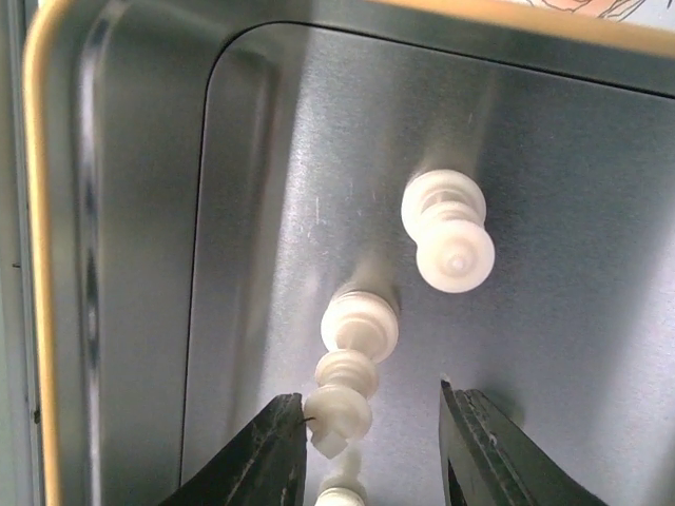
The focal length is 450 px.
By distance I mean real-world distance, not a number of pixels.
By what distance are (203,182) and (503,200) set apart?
0.074 metres

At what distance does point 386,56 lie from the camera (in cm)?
10.1

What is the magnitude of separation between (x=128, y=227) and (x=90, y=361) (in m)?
0.025

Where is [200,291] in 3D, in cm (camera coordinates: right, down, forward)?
(-3.7, 1.0, 12.6)

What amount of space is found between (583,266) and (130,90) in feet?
0.343

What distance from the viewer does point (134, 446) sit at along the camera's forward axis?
11.0cm

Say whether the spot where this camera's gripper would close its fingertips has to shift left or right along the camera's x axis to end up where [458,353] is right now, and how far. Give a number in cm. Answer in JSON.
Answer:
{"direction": "right", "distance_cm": 2.3}

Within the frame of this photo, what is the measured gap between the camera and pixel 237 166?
114 millimetres

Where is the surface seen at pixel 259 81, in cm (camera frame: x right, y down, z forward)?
(-1.8, -4.0, 10.7)

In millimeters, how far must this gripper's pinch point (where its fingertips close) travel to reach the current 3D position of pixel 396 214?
48

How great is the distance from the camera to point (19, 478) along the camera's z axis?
0.570ft

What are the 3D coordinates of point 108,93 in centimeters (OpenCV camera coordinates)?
(-3.5, -2.5, 7.3)

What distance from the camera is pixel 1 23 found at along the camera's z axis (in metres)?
0.125

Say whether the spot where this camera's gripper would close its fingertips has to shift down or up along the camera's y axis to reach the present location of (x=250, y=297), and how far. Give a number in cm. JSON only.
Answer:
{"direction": "up", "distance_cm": 2.3}

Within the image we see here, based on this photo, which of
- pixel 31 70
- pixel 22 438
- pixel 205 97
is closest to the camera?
pixel 31 70

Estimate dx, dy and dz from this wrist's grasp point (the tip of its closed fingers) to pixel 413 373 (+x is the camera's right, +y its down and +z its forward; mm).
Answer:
(12, -1, 29)

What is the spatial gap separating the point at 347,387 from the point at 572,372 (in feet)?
0.212

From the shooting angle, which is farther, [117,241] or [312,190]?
[312,190]

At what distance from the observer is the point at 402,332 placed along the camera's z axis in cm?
12.1

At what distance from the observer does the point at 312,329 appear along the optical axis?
4.90 inches

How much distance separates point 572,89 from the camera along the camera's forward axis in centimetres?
9.7

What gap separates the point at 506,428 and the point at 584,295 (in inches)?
2.18

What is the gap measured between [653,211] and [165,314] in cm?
12.0

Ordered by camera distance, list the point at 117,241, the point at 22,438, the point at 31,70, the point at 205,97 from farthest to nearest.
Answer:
1. the point at 22,438
2. the point at 205,97
3. the point at 117,241
4. the point at 31,70

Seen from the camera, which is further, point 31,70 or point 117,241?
point 117,241

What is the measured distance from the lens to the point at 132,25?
0.071m

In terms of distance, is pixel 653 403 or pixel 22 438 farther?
pixel 22 438
